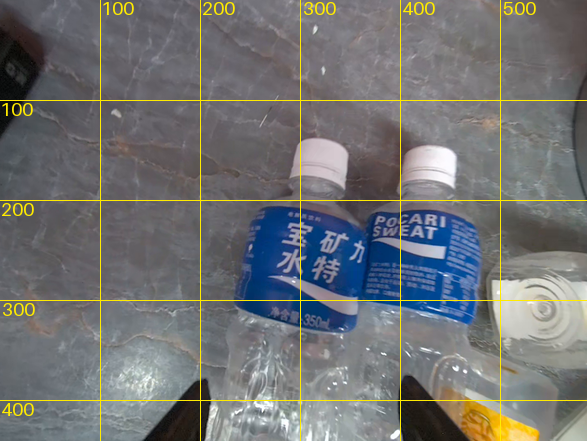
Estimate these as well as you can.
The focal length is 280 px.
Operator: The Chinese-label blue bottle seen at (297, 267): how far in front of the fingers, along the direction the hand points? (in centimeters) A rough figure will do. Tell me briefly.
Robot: 4 cm more.
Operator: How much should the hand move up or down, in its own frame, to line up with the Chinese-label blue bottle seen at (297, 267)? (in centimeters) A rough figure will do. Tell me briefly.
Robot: Shift 2 cm up to line up.
